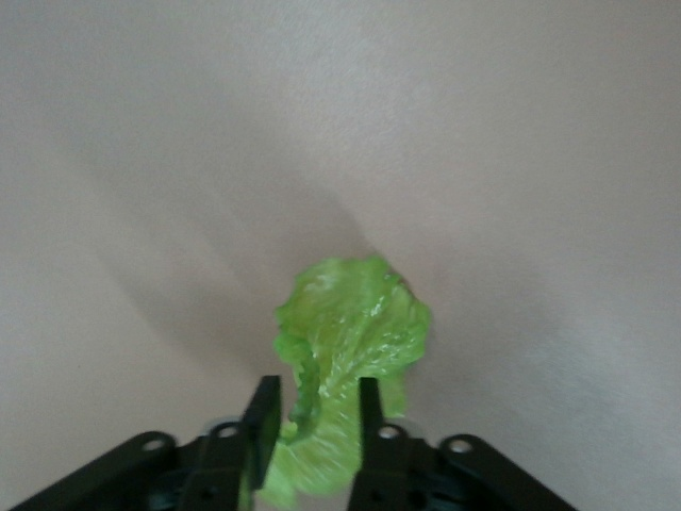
Which side of the fingers is the lettuce at column 358, row 318 on, and how far over?
Answer: 0.017m to the right
If the gripper moves 0.01m in the direction it points, is it still short of the lettuce at column 358, row 318, or not?
A) No
B) Yes
Answer: B
Given the wrist camera frame, should the end effector be moved up or down to point directly at the lettuce at column 358, row 318?
A) down
B) up
Answer: B
